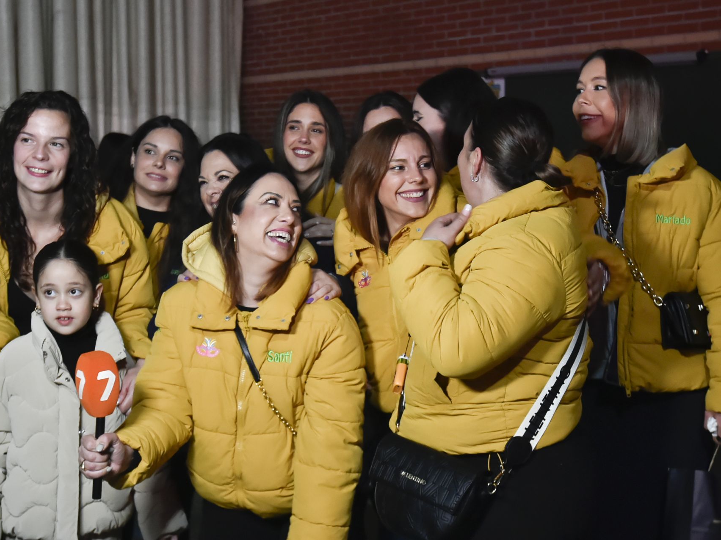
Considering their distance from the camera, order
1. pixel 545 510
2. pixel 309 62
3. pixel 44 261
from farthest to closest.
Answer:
pixel 309 62, pixel 44 261, pixel 545 510

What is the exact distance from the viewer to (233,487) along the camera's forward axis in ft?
7.29

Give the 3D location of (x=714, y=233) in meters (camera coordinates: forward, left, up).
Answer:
(2.40, -1.10, 0.11)

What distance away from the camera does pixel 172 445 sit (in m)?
2.19

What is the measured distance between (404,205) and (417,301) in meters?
0.86

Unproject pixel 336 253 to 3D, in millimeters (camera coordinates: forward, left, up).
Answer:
(2618, 80, 57)

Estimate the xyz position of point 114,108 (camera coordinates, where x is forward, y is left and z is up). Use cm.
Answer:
(681, 214, 141)

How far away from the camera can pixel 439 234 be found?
1.84 metres

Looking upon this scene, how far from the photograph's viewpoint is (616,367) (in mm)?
2517

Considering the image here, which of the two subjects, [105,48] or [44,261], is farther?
[105,48]

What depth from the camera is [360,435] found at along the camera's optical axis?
2205mm

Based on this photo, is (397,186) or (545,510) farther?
(397,186)

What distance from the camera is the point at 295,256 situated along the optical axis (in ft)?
7.90

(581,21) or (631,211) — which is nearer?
(631,211)

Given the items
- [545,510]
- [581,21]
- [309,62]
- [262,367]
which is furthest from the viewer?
[309,62]

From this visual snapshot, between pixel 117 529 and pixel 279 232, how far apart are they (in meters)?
1.21

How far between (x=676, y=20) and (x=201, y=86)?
13.9 ft

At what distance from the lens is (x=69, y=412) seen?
2.57 m

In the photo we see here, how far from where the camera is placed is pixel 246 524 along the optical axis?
7.49 ft

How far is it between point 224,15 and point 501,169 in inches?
255

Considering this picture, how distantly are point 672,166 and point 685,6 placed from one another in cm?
381

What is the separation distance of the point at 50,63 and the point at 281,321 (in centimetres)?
514

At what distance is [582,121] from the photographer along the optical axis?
103 inches
